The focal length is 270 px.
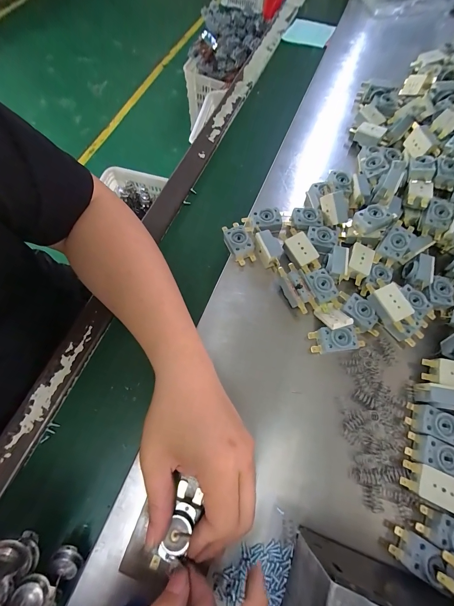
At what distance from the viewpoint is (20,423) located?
10.88 inches

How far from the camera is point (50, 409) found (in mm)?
283

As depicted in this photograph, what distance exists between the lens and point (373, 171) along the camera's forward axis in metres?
0.36

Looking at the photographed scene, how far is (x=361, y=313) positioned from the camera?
292mm

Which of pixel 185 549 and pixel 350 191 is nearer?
pixel 185 549

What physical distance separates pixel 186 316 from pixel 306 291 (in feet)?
0.45

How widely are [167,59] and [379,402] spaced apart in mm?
2269

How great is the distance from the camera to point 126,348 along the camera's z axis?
30.8 centimetres

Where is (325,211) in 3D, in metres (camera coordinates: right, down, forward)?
(0.125, -0.116, 0.340)

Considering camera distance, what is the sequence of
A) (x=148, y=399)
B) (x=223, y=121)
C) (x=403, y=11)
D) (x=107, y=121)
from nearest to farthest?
(x=148, y=399) → (x=223, y=121) → (x=403, y=11) → (x=107, y=121)

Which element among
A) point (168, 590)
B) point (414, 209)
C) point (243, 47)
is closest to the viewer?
point (168, 590)

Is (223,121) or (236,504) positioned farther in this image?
(223,121)

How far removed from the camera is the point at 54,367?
0.30 meters

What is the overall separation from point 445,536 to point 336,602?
13.6 centimetres

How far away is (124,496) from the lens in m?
0.24

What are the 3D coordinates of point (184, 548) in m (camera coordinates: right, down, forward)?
(-0.031, 0.177, 0.193)

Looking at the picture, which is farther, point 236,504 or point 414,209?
point 414,209

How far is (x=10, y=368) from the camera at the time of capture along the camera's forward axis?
0.883 feet

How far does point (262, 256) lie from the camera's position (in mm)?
325

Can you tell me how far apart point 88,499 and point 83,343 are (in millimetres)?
155

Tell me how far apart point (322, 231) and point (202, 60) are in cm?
140.6

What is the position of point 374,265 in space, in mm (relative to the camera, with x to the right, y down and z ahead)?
(172, -44, 313)

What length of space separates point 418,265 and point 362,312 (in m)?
0.09
